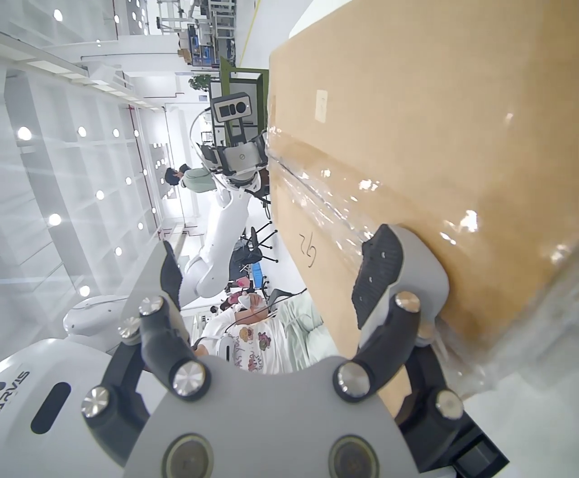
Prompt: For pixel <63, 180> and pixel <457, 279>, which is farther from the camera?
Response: I think pixel <63, 180>.

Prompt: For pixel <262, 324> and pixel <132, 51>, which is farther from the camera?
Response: I think pixel <132, 51>.

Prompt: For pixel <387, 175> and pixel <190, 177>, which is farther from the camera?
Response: I think pixel <190, 177>.

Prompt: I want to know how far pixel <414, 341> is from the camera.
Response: I'd say 0.066 m.

